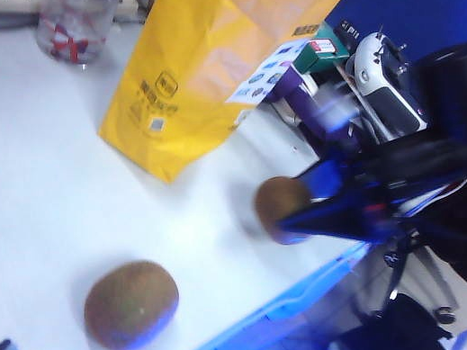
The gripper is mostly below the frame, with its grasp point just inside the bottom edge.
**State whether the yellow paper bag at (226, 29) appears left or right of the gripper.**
Going by the photo, right.

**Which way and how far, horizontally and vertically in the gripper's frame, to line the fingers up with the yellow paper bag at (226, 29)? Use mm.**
Move the gripper 18mm right and 32mm up.

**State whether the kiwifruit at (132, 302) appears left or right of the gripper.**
Going by the photo, left.

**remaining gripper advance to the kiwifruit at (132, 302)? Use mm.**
Still 143mm.

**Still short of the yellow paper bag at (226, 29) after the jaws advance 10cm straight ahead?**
yep

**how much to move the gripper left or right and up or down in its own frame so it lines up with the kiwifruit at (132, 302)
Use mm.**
Go 46mm left and 131mm down.

